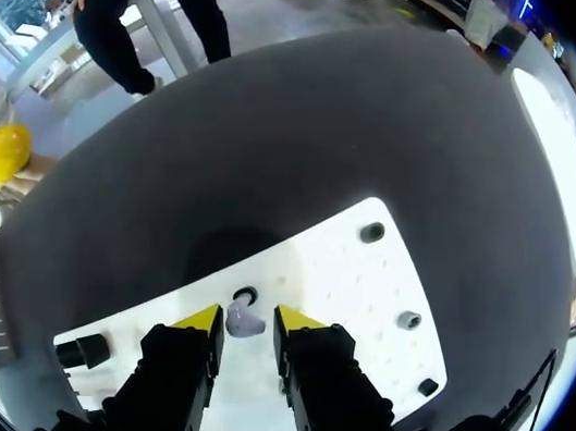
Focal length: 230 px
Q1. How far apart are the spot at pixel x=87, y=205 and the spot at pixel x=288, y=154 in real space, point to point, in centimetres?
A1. Somewhere around 17.3 centimetres.

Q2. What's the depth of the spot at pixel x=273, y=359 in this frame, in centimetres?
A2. It's roughly 11.1 centimetres from the lens.

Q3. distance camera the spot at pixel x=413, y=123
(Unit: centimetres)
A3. The spot at pixel x=413, y=123 sits about 15.8 centimetres away.

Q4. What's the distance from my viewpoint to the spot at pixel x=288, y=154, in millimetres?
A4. The depth is 150 millimetres.

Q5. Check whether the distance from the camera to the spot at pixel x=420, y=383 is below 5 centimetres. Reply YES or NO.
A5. NO

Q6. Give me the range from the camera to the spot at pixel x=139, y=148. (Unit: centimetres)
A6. It's 15.5 centimetres away.

